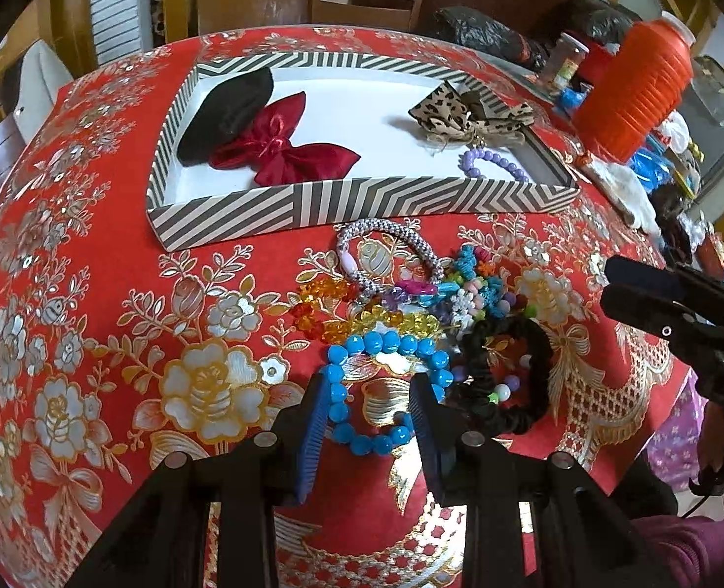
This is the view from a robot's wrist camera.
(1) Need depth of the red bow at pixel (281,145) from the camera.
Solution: It's about 7.0 inches away.
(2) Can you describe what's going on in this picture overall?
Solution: A black gripper reaches over a table covered with a shiny red cloth patterned with gold and silver flowers. Colorful beaded bracelets and hair accessories are piled in front of it, and a shallow striped box behind them holds a few more accessories. Assorted household clutter, including a big orange-red spool-like object, sits toward the back right.
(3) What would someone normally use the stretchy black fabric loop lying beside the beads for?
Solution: Tying back hair
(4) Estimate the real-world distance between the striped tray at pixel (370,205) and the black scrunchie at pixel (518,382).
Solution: approx 5.1 inches
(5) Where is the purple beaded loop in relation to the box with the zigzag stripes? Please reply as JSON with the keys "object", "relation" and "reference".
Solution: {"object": "purple beaded loop", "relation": "in", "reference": "striped box"}
